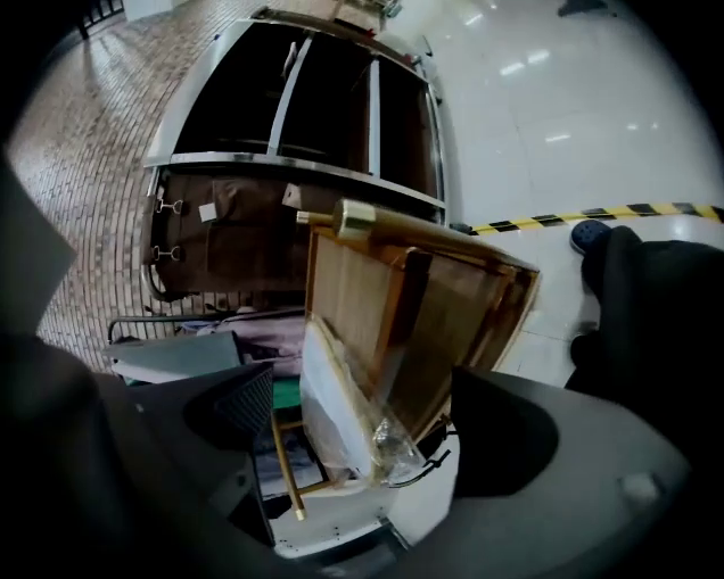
* **the surface at [326, 197] / the surface at [504, 205] distance:** 61.1 cm
* **estimated depth of the surface at [247, 205]:** 30.9 cm
* **distance camera to the surface at [223, 264]:** 32.1 cm
* **the surface at [504, 205] z-depth:** 47.4 cm
* **the surface at [257, 245] range from camera:** 35.0 cm
* **the surface at [326, 197] depth estimate:** 39.3 cm
* **nearer to lens (the surface at [467, 206] / the surface at [498, 176]):** The surface at [498, 176]
* **Euclidean distance the surface at [257, 245] to the surface at [247, 205]:** 9.2 cm
